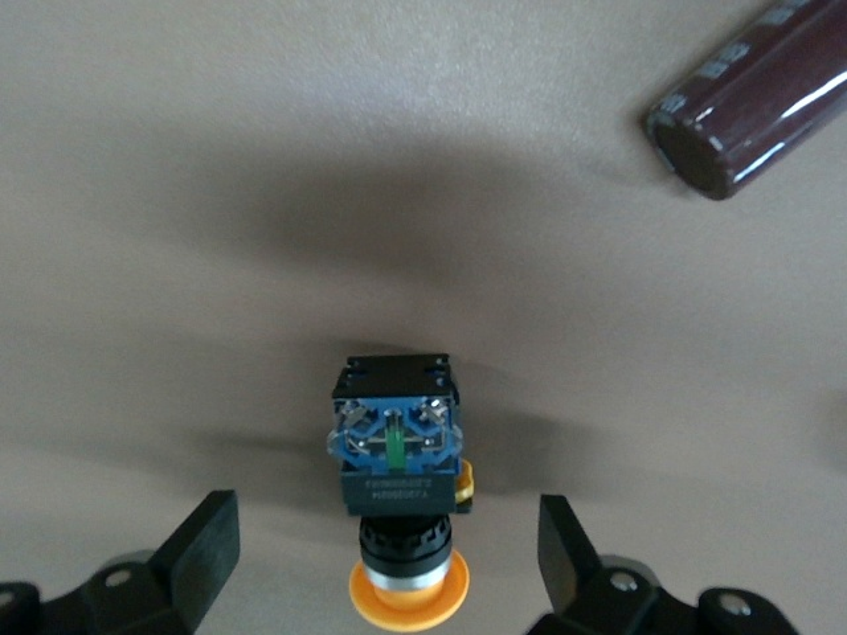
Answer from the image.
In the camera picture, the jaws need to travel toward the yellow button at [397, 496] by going up.
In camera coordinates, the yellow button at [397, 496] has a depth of 144 mm.
